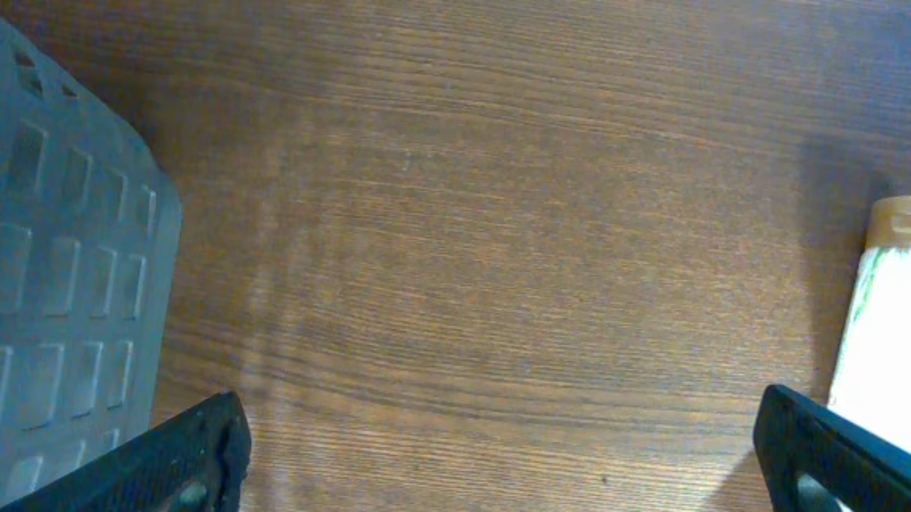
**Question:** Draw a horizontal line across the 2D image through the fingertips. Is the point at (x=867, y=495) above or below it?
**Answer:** The point at (x=867, y=495) appears below the fingertips in the 2D image.

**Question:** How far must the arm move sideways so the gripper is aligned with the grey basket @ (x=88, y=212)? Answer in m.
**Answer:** 0.163 metres left, more or less.

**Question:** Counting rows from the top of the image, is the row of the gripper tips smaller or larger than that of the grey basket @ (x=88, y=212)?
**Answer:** The row number is larger for the gripper tips.

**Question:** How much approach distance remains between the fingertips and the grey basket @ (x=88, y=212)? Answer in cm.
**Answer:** Close to 11.2 centimetres.

